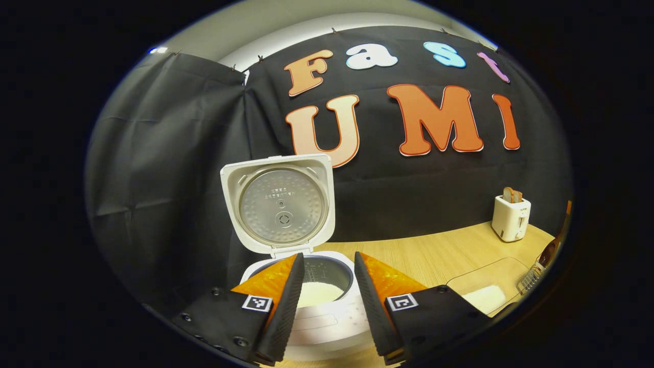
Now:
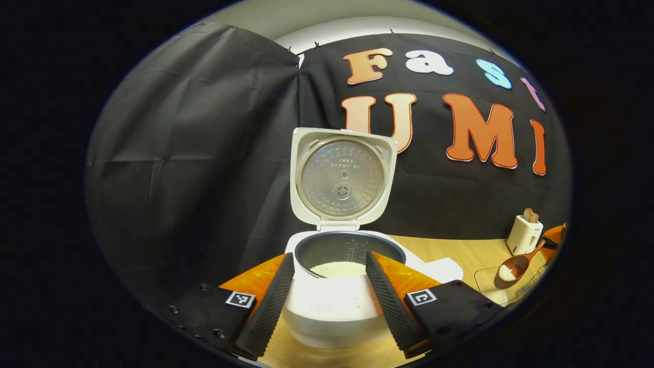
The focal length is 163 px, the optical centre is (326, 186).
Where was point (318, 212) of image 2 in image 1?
[267, 242]
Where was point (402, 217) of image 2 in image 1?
[366, 225]
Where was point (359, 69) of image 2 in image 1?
[299, 78]
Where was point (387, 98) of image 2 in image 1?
[329, 104]
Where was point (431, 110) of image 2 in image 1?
[377, 108]
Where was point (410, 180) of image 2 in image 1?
[366, 186]
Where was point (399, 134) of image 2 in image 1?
[345, 141]
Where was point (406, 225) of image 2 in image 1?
[374, 231]
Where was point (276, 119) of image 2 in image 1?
[226, 146]
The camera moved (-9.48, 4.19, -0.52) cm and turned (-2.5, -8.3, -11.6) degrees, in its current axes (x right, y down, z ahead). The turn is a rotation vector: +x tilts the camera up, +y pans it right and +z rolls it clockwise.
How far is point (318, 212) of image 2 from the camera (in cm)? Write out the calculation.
Same point in image 1: (267, 242)
Lens distortion: too large to triangulate
Estimated depth ~ 37.9 cm
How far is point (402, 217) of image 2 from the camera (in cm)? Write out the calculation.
Same point in image 1: (366, 225)
Lens distortion: too large to triangulate
Estimated depth ~ 65.5 cm
